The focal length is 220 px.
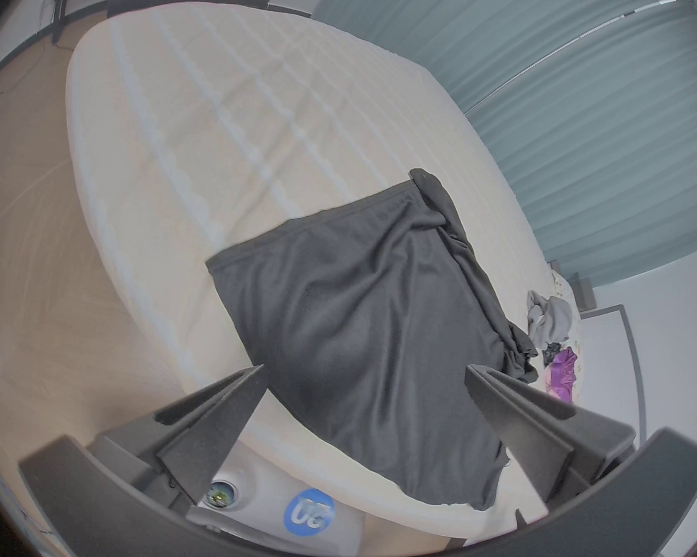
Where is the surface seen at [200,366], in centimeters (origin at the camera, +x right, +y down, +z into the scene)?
(-10.7, 6.4, 13.5)

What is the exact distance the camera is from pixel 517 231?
2.317ft

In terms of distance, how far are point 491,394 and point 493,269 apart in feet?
1.517

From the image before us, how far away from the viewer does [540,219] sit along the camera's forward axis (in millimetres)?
1157

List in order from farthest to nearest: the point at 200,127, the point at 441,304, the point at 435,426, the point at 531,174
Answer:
the point at 531,174
the point at 441,304
the point at 435,426
the point at 200,127

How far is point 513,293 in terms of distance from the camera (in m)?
0.476

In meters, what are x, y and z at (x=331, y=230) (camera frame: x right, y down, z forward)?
(-0.017, -0.048, 0.214)

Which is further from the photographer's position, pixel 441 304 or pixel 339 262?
pixel 441 304

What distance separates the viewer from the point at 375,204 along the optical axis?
0.261 metres

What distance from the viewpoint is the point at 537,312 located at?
0.503m

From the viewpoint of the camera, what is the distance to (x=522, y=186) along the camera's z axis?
112.3 cm

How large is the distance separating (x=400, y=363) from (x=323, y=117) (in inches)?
12.90

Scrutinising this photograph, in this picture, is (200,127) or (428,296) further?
(428,296)

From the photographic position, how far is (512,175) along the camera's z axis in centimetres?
113.1

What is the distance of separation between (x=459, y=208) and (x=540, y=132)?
1288mm

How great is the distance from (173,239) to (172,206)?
0.030 metres

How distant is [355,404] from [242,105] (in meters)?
0.337

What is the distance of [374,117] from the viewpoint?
32.9 centimetres

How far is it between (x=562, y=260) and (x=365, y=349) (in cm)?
198.5

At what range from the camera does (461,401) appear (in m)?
0.257

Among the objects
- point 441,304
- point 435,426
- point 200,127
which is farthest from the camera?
point 441,304

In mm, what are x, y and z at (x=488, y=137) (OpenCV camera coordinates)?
(917, -928, 1082)

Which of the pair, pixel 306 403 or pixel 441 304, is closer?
pixel 306 403
